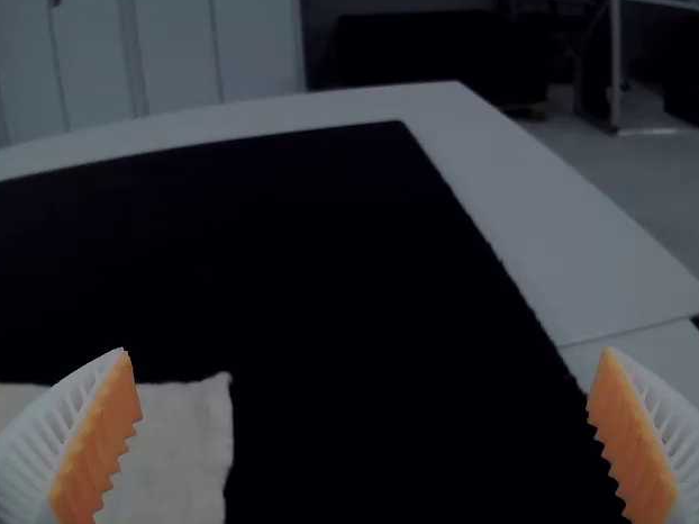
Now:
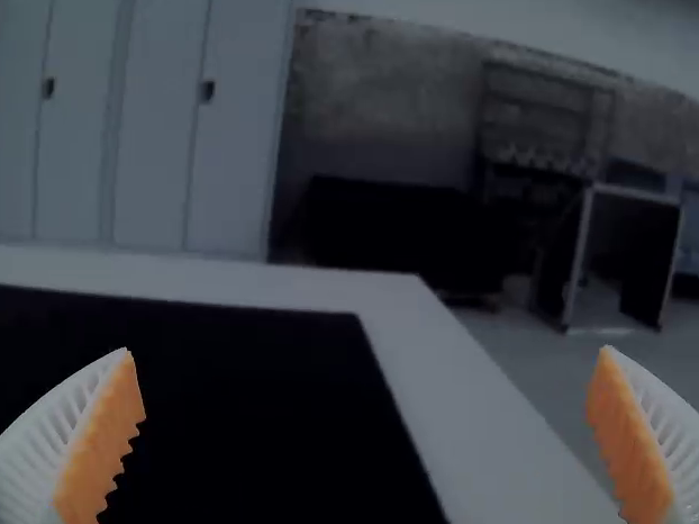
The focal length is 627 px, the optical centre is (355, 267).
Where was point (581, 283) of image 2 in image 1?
[623, 88]
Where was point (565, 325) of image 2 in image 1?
[615, 127]
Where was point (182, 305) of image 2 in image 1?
[220, 144]
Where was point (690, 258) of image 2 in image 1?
out of view
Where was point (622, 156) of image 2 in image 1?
out of view
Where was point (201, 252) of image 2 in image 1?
[240, 107]
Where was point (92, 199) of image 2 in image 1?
[121, 83]
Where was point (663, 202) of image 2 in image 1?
[688, 8]
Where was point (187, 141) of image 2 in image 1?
[206, 6]
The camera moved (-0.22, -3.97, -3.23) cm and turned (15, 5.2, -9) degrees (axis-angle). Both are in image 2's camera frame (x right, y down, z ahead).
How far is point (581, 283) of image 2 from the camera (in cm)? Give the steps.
Same point in image 1: (623, 88)
Lens distortion: too large to triangulate
Depth ≈ 402.8 cm
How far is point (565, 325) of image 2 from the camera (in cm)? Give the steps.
Same point in image 1: (615, 127)
Lens distortion: too large to triangulate
Depth ≈ 311.9 cm
